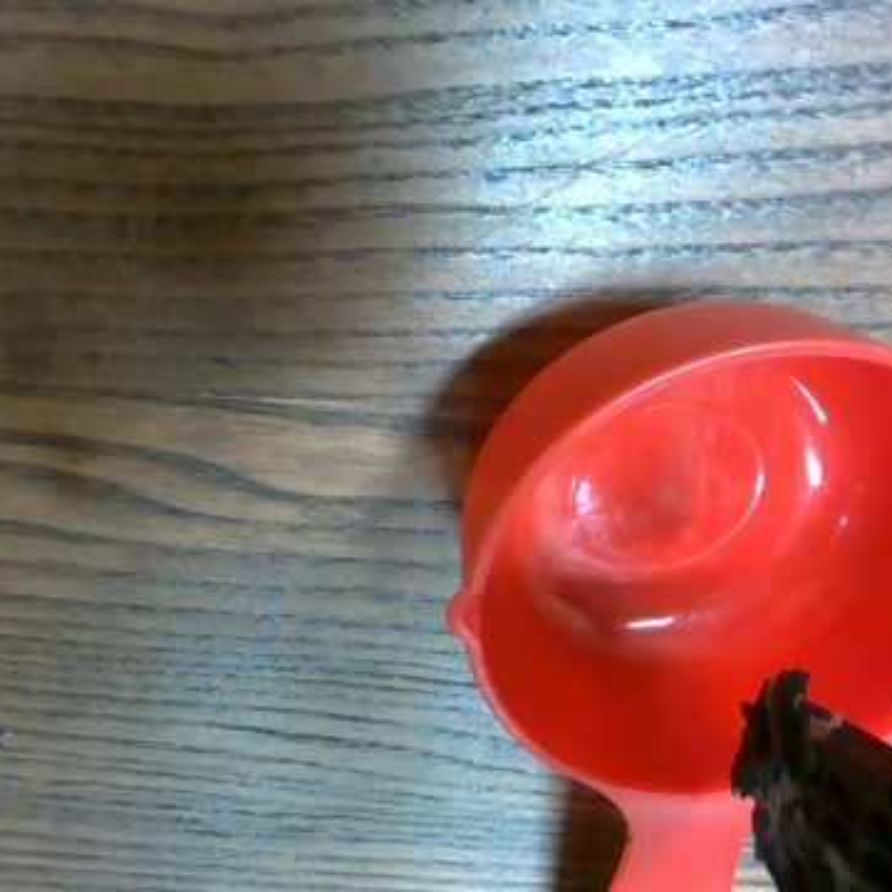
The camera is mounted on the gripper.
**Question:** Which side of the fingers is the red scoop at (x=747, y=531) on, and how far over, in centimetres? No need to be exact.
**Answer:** Something like 5 centimetres right.

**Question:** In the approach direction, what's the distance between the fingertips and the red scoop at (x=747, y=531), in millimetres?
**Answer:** Something like 29 millimetres.

